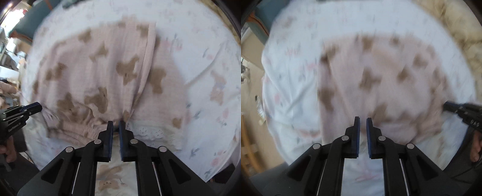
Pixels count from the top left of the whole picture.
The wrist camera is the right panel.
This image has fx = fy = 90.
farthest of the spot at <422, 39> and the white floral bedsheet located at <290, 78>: The spot at <422, 39>
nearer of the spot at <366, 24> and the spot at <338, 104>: The spot at <338, 104>
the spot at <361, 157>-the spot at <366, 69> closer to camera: The spot at <361, 157>
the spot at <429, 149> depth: 134 mm
